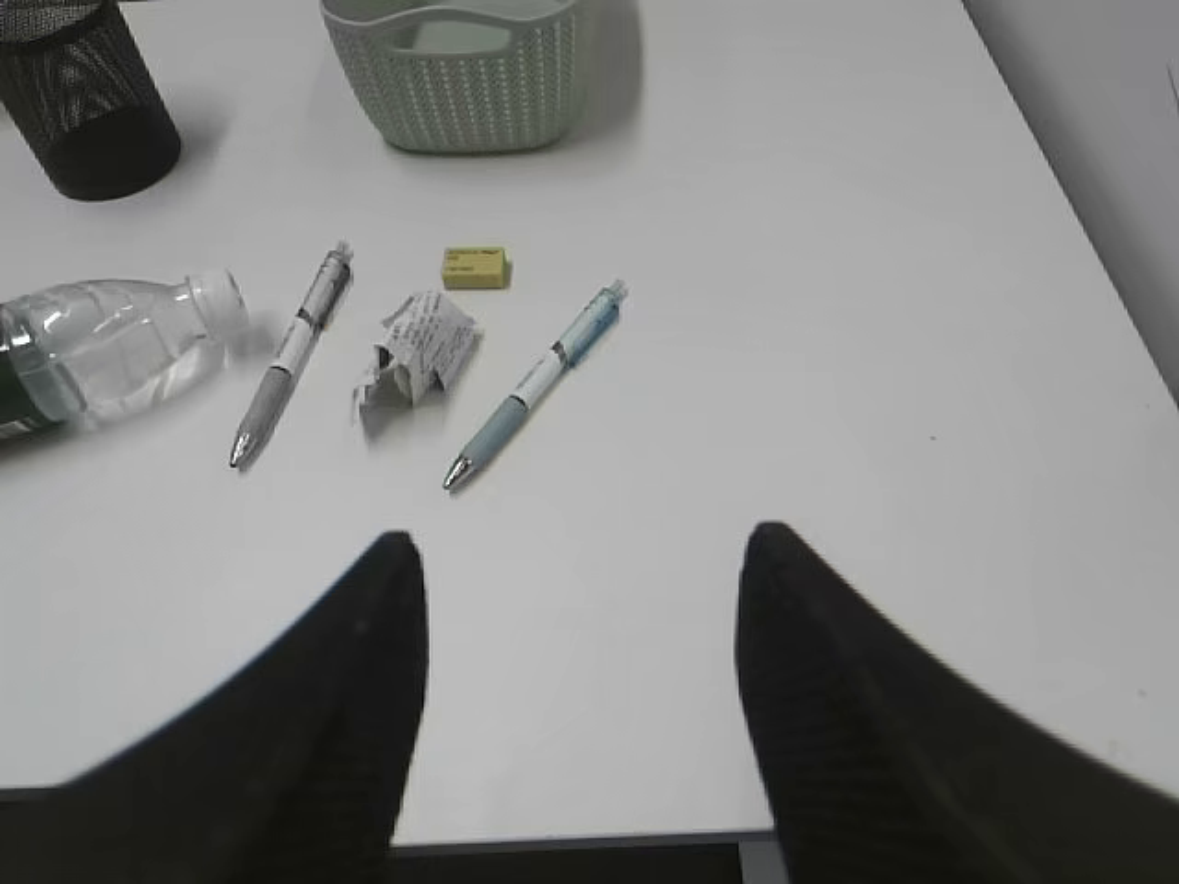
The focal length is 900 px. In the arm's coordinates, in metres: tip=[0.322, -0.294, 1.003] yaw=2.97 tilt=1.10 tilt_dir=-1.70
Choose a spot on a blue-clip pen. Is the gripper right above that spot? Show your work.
Blue-clip pen: at (599, 314)
Where the gripper would land: below the image
Gap right in the image ≈ -0.003 m
Gap up in the image ≈ 0.257 m
Image right, in the arm's axes = (cos(yaw), sin(yaw)) = (cos(2.97), sin(2.97)) = (-0.985, 0.171)
Image up, in the arm's axes = (-sin(yaw), cos(yaw)) = (-0.171, -0.985)
Move = gap right · image right + gap up · image up = -0.003 · (-0.985, 0.171) + 0.257 · (-0.171, -0.985) = (-0.041, -0.254) m
Goal = tip + move = (0.322, -0.294) + (-0.041, -0.254) = (0.281, -0.548) m
Length of the move = √((-0.041)² + (-0.254)²) = 0.257 m
Lined up (within 0.02 m)? 0.257 ≥ 0.02, so no
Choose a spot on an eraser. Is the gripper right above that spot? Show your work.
Eraser: at (468, 267)
Where the gripper would land: below the image
Gap right in the image ≈ -0.069 m
Gap up in the image ≈ 0.293 m
Image right, in the arm's axes = (cos(yaw), sin(yaw)) = (cos(2.97), sin(2.97)) = (-0.985, 0.171)
Image up, in the arm's axes = (-sin(yaw), cos(yaw)) = (-0.171, -0.985)
Move = gap right · image right + gap up · image up = -0.069 · (-0.985, 0.171) + 0.293 · (-0.171, -0.985) = (0.018, -0.300) m
Goal = tip + move = (0.322, -0.294) + (0.018, -0.300) = (0.340, -0.594) m
Length of the move = √(0.018² + (-0.300)²) = 0.301 m
Lined up (within 0.02 m)? 0.301 ≥ 0.02, so no
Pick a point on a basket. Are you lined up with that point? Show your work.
Basket: at (481, 74)
Where the gripper would land: below the image
Gap right in the image ≈ -0.059 m
Gap up in the image ≈ 0.386 m
Image right, in the arm's axes = (cos(yaw), sin(yaw)) = (cos(2.97), sin(2.97)) = (-0.985, 0.171)
Image up, in the arm's axes = (-sin(yaw), cos(yaw)) = (-0.171, -0.985)
Move = gap right · image right + gap up · image up = -0.059 · (-0.985, 0.171) + 0.386 · (-0.171, -0.985) = (-0.008, -0.390) m
Goal = tip + move = (0.322, -0.294) + (-0.008, -0.390) = (0.314, -0.684) m
Length of the move = √((-0.008)² + (-0.390)²) = 0.390 m
Lined up (within 0.02 m)? 0.390 ≥ 0.02, so no
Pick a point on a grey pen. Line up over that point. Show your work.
Grey pen: at (334, 277)
Where the gripper would land: below the image
Gap right in the image ≈ -0.140 m
Gap up in the image ≈ 0.293 m
Image right, in the arm's axes = (cos(yaw), sin(yaw)) = (cos(2.97), sin(2.97)) = (-0.985, 0.171)
Image up, in the arm's axes = (-sin(yaw), cos(yaw)) = (-0.171, -0.985)
Move = gap right · image right + gap up · image up = -0.140 · (-0.985, 0.171) + 0.293 · (-0.171, -0.985) = (0.088, -0.313) m
Goal = tip + move = (0.322, -0.294) + (0.088, -0.313) = (0.410, -0.607) m
Length of the move = √(0.088² + (-0.313)²) = 0.325 m
Lined up before moving (within 0.02 m)? 0.325 ≥ 0.02, so no
